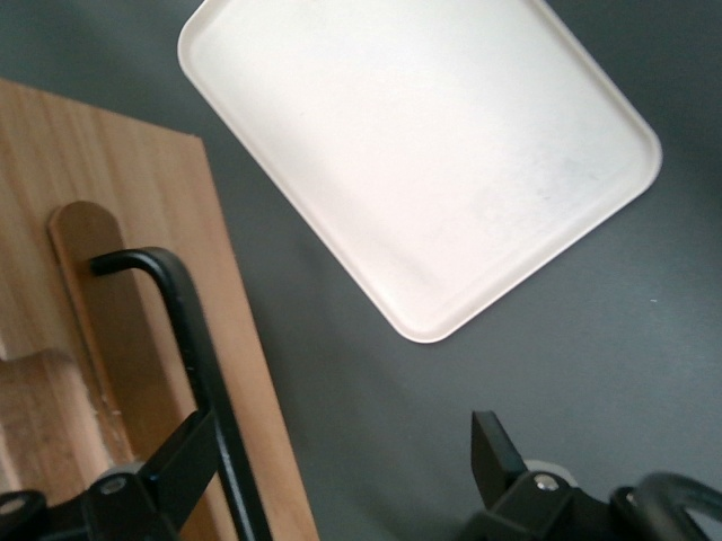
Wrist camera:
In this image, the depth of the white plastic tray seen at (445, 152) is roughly 388 mm.
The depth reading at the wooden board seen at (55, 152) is 162 mm.
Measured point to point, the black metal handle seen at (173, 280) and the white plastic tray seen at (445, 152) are 294 mm apart.
